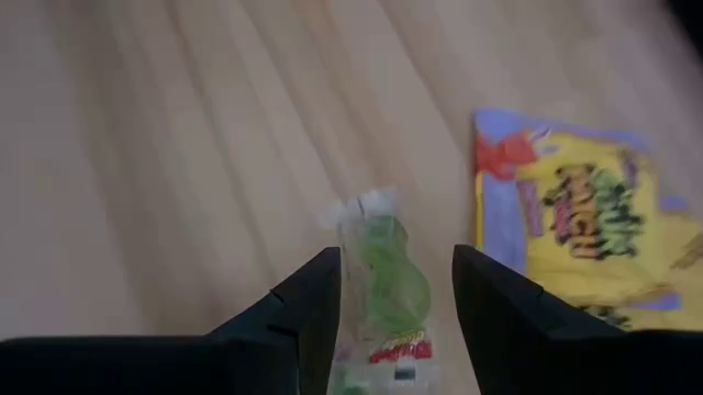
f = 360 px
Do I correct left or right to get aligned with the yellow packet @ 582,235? Right
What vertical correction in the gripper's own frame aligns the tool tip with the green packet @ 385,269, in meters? Down 0.021 m
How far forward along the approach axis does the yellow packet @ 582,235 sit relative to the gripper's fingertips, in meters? 0.031 m
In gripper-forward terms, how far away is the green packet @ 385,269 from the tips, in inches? 1.1 in
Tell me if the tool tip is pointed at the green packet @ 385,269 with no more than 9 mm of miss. No
